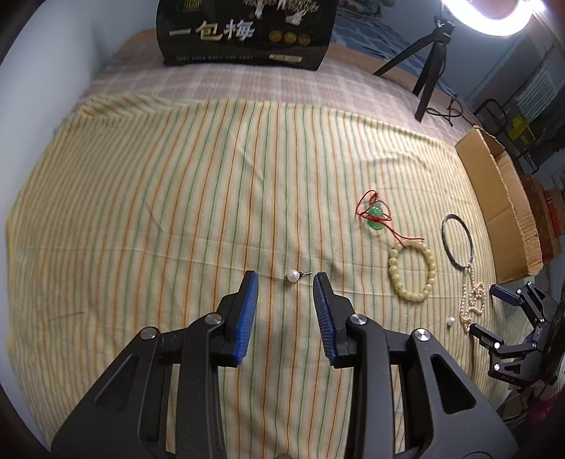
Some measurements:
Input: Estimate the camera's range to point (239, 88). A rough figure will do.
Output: 21 centimetres
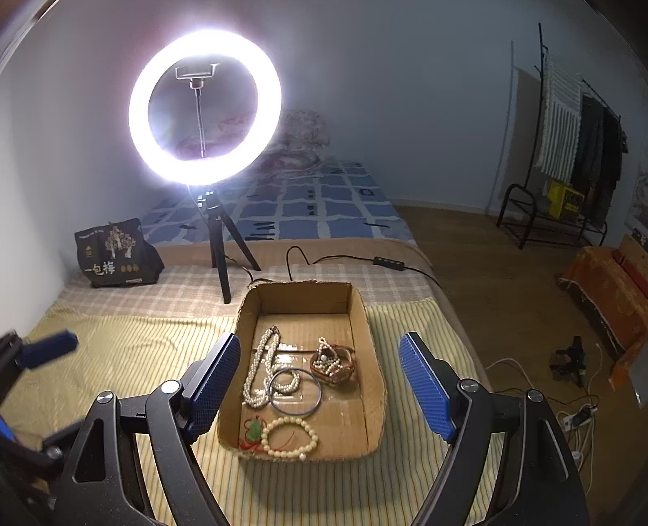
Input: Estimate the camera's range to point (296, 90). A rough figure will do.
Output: 128 centimetres
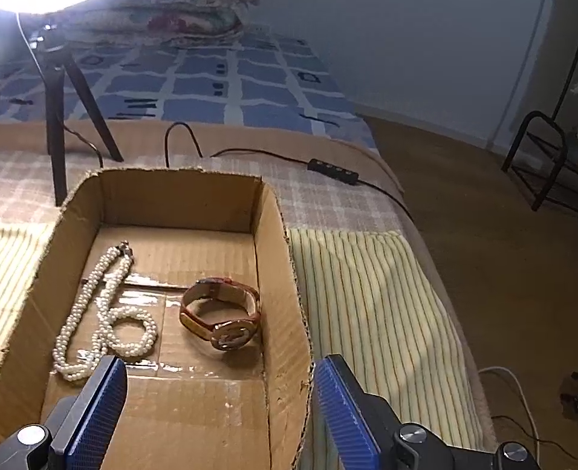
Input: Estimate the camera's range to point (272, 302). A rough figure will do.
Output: 28 centimetres
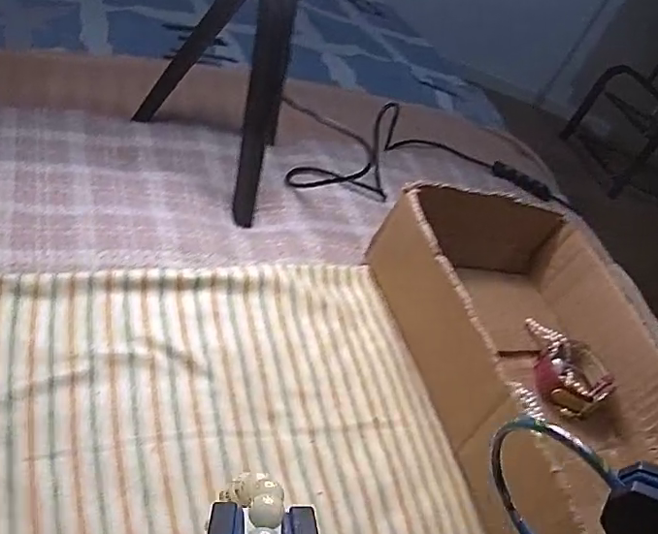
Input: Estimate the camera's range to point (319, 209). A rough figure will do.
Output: 43 centimetres
